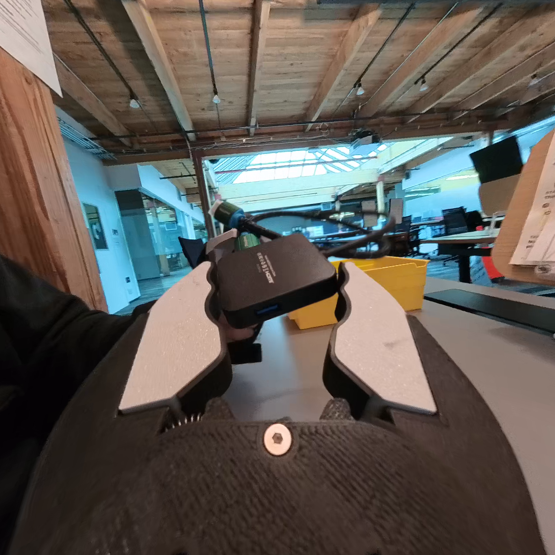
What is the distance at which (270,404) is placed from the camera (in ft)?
0.87

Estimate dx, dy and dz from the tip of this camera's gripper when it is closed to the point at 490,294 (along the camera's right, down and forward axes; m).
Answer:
(0.475, 0.046, 0.375)

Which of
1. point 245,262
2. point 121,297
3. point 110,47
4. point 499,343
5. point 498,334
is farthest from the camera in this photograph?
point 121,297

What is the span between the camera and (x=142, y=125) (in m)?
4.47

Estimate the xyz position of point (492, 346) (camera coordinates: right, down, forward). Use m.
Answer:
(0.298, 0.096, 0.322)

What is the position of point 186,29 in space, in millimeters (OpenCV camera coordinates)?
(-1068, -2898, 2719)

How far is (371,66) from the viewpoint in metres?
3.75

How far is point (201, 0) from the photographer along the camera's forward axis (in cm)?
238.0

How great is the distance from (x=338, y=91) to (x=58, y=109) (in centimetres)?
464.3

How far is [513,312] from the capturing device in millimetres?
415

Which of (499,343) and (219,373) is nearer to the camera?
(219,373)

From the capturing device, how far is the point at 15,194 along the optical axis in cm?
61.2

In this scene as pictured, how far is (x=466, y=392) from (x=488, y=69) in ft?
22.20

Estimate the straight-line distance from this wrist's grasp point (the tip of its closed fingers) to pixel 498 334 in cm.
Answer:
40.2

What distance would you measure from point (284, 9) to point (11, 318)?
12.921 ft

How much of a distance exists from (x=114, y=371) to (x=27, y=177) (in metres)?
0.87

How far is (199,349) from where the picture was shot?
0.244ft

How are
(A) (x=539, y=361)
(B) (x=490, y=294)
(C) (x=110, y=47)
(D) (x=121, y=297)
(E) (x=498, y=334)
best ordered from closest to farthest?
(A) (x=539, y=361) → (E) (x=498, y=334) → (B) (x=490, y=294) → (C) (x=110, y=47) → (D) (x=121, y=297)

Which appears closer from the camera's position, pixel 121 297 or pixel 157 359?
pixel 157 359

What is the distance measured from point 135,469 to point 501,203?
222.5 cm

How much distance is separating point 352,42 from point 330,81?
0.73 meters

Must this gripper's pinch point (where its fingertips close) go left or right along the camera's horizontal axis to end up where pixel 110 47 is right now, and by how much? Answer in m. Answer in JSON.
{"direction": "left", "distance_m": 2.017}

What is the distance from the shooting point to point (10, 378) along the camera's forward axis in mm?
269

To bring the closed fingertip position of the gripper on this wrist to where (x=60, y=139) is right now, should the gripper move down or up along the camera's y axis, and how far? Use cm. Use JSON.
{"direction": "up", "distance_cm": 42.9}

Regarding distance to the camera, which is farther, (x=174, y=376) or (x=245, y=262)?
(x=245, y=262)

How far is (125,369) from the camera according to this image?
0.07m

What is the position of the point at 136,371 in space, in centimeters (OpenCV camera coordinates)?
(-4.1, 2.7, 6.8)
